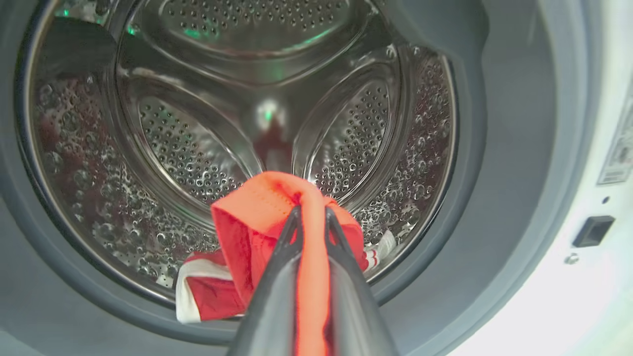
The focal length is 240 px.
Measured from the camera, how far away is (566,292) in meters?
0.141

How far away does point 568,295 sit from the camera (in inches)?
5.57

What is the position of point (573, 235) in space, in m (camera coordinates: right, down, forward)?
(0.137, 0.033, 0.122)

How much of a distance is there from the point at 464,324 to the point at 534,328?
0.069 metres

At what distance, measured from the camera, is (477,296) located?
0.401 ft

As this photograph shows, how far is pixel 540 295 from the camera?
0.139m

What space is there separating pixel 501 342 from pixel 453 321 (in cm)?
5.9

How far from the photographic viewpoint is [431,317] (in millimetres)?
143

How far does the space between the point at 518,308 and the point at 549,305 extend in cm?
2.6

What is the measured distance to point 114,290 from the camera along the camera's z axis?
0.185 metres

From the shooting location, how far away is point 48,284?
14.8 centimetres

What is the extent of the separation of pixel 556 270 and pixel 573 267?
1.3cm

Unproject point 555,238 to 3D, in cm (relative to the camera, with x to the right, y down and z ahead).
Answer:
(12.4, 3.4, 12.0)

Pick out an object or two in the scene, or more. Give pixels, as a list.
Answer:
- clothes [248,217]
- steel drum [188,148]

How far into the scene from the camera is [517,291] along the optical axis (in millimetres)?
133
